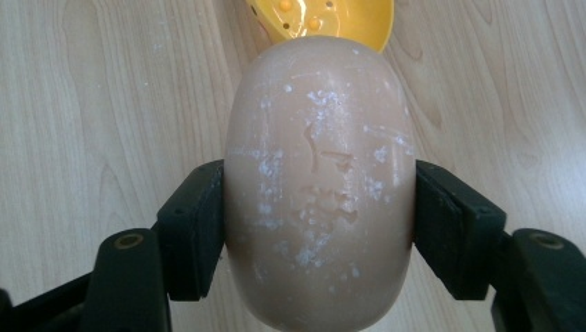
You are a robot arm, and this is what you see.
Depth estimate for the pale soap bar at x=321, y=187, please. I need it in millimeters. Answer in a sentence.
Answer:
Measured from the camera, the pale soap bar at x=321, y=187 is 69mm away.
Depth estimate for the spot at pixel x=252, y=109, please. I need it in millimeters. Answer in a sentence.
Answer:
Measured from the camera, the spot at pixel x=252, y=109 is 74mm away.
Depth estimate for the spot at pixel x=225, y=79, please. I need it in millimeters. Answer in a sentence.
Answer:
Measured from the camera, the spot at pixel x=225, y=79 is 202mm away.
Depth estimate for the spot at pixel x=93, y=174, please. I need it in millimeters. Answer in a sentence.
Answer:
Measured from the camera, the spot at pixel x=93, y=174 is 188mm away.
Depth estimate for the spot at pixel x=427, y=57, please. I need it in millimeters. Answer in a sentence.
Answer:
Measured from the camera, the spot at pixel x=427, y=57 is 216mm away.
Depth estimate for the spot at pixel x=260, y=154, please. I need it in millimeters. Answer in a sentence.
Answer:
Measured from the camera, the spot at pixel x=260, y=154 is 72mm away.
